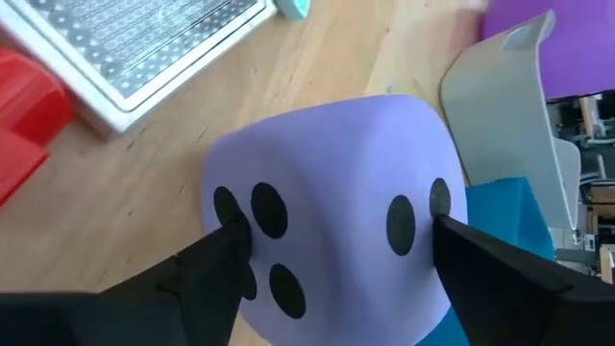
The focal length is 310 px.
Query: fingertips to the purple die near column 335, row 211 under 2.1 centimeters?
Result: no
